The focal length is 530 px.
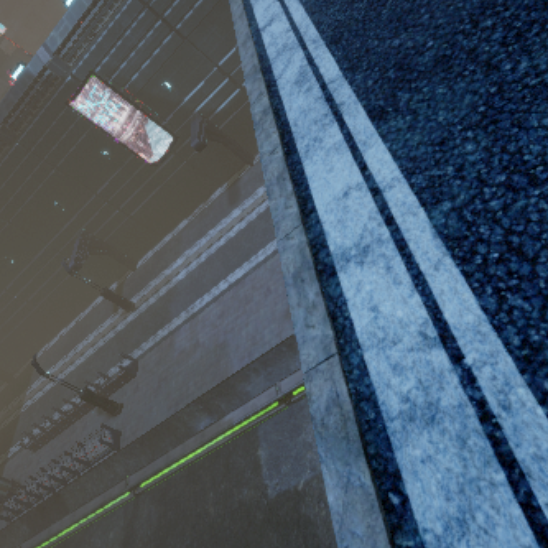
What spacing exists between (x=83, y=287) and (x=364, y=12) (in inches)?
1491

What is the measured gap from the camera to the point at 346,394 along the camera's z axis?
10.3 feet

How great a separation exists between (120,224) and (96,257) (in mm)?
3667

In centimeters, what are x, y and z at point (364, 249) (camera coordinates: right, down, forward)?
(57, -19, 362)

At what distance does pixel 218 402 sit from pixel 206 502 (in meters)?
4.02

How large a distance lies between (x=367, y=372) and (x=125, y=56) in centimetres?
2893

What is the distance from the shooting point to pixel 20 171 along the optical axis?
3163cm

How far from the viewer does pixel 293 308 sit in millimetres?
3792

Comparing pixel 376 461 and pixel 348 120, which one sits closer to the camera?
pixel 376 461

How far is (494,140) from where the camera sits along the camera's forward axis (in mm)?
3292

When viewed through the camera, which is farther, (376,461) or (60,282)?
(60,282)

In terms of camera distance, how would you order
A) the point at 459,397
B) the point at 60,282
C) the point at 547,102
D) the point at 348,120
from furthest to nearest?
the point at 60,282, the point at 348,120, the point at 547,102, the point at 459,397

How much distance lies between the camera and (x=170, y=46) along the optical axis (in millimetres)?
27514

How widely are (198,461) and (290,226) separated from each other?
22.5 meters

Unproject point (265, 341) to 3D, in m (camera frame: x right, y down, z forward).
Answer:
(-0.54, 2.79, 23.70)

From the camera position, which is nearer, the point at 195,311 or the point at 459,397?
the point at 459,397

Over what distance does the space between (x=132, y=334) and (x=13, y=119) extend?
15.3m

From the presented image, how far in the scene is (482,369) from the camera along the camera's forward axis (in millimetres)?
2694

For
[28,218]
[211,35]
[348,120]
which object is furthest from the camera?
[28,218]

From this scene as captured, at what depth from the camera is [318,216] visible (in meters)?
4.20

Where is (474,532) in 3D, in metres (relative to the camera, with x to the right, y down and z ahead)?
(0.77, 1.00, 2.41)

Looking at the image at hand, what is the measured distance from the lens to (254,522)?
68.9 ft

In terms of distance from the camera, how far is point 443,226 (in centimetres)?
325
